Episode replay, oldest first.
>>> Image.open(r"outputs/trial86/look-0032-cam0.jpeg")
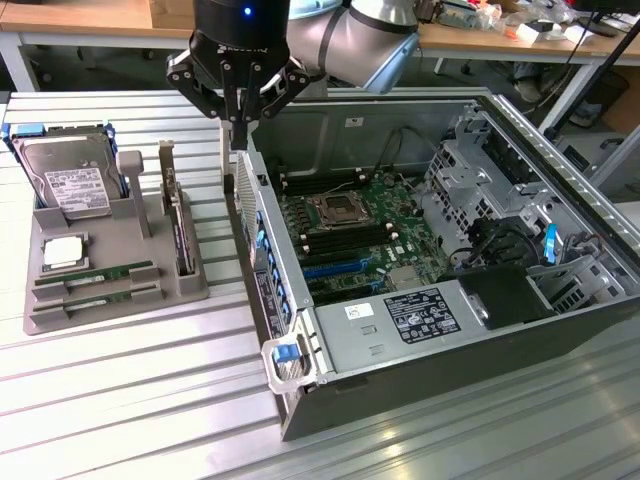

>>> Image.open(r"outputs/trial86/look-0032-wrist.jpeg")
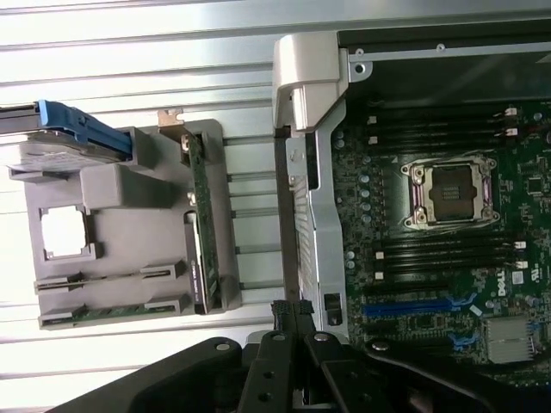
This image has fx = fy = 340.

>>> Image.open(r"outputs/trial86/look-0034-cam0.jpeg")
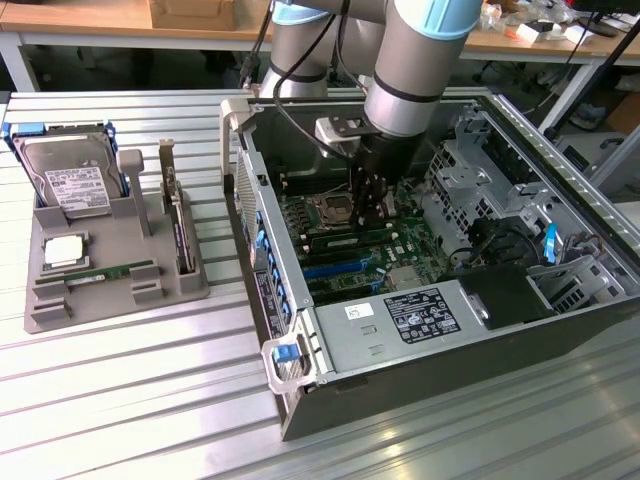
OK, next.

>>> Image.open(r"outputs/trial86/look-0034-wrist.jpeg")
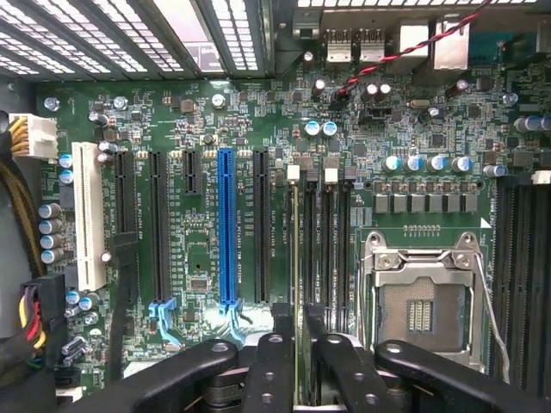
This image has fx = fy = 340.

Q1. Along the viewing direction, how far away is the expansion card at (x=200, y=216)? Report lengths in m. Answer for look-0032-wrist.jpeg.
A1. 0.292 m

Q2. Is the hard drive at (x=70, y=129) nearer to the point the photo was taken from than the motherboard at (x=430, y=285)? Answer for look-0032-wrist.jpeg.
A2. yes

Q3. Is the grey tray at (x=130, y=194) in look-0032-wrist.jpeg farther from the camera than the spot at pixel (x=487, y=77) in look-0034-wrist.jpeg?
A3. yes

